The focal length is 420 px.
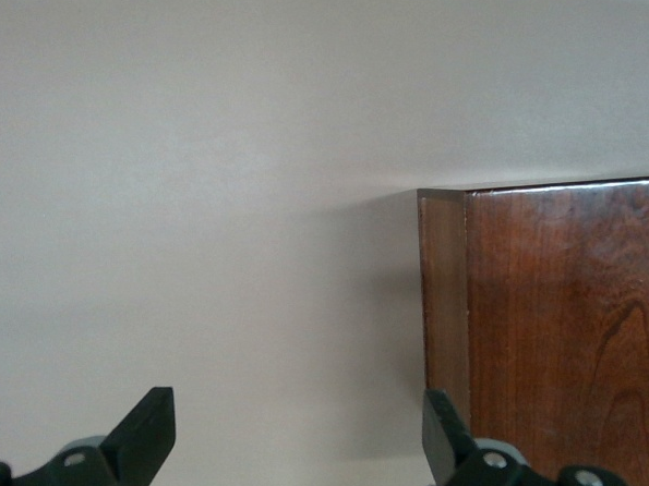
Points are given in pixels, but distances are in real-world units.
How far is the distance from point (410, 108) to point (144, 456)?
0.541 meters

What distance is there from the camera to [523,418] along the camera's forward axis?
40.7 centimetres

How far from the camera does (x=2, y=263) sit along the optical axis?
61.1cm

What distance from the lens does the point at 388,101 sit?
57.5 centimetres

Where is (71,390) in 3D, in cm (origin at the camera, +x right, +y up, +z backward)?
(-38.7, -22.6, -63.6)

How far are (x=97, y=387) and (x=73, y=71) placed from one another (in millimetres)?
457

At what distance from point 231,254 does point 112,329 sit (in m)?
0.215

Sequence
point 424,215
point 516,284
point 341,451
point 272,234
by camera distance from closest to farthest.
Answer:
1. point 516,284
2. point 424,215
3. point 272,234
4. point 341,451

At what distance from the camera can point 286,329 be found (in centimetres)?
61.9

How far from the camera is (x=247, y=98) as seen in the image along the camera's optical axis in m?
0.577

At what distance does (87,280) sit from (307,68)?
435 millimetres

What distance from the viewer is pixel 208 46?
0.568 meters

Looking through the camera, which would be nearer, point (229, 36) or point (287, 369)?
point (229, 36)

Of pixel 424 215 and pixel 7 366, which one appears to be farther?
pixel 7 366

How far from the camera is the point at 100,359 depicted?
0.629 m

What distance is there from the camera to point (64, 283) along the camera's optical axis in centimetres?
61.4

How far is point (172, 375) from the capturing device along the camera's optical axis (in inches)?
24.83

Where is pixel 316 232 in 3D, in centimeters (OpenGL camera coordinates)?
(-1.1, 1.4, -59.9)

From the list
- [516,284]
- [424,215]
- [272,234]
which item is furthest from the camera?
[272,234]

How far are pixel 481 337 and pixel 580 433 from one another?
144 mm

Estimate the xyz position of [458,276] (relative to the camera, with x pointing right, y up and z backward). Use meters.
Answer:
(0.132, -0.033, -0.415)

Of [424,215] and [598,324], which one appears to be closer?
[598,324]

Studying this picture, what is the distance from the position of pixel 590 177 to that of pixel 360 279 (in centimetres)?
35.2
